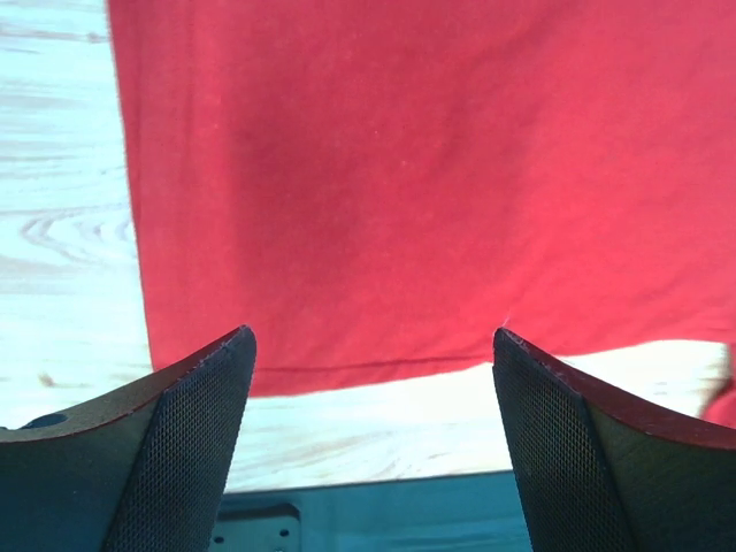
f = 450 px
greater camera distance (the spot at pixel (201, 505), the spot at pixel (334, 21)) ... The spot at pixel (334, 21)
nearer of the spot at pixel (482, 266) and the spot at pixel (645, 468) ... The spot at pixel (645, 468)
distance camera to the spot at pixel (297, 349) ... 24.9 cm
